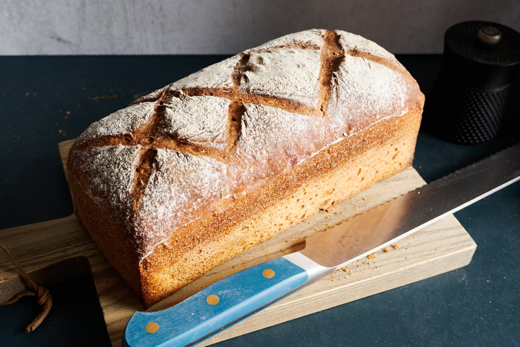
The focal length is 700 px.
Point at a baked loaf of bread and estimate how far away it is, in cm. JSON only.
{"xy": [241, 154], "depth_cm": 46.8}
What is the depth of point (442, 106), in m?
0.630
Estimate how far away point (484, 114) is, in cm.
62.1
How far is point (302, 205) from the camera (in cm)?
52.8
